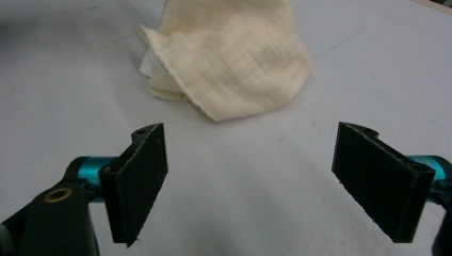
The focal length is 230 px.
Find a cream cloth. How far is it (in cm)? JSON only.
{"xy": [225, 44], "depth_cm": 17.5}
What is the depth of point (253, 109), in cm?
18.6
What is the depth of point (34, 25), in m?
0.275
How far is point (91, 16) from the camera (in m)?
0.288
